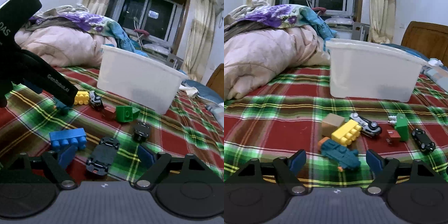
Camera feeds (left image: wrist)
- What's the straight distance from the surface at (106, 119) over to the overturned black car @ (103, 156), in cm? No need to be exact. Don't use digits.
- Eleven centimetres.
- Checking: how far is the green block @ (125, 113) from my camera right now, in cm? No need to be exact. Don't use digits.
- Twenty-five centimetres.
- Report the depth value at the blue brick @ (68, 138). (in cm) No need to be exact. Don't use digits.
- Sixteen centimetres.
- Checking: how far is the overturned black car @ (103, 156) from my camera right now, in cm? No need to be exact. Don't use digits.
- Fourteen centimetres.
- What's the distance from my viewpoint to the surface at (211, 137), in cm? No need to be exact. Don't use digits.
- Thirty-four centimetres.
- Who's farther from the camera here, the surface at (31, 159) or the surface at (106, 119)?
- The surface at (106, 119).
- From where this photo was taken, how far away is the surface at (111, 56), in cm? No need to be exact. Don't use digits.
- Thirty-five centimetres.
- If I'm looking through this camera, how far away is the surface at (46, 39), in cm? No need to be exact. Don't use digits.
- Forty-two centimetres.
